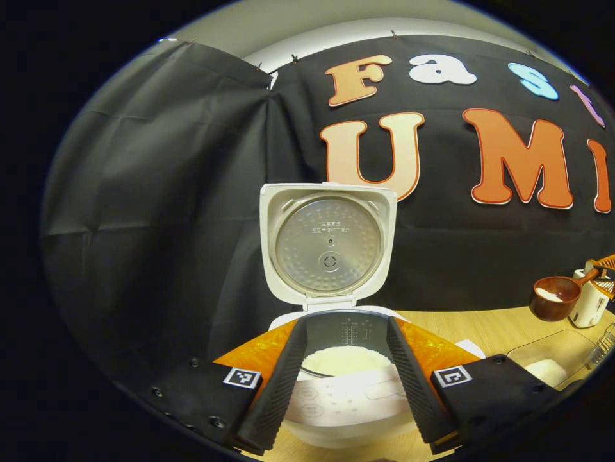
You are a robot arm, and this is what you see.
Of the surface at (251,373) and the surface at (418,290), the one in front from the camera's view is the surface at (251,373).
Taking the surface at (261,197) as the reference, the surface at (311,280) is farther away by 5.5 cm.
The vector from the surface at (250,167) to the surface at (184,185) has a length of 29.5 cm.
The picture puts the surface at (250,167) at a depth of 77.7 cm.
The surface at (455,131) has a depth from the camera of 38.4 cm.
The camera sees the surface at (184,185) at a depth of 56.8 cm.
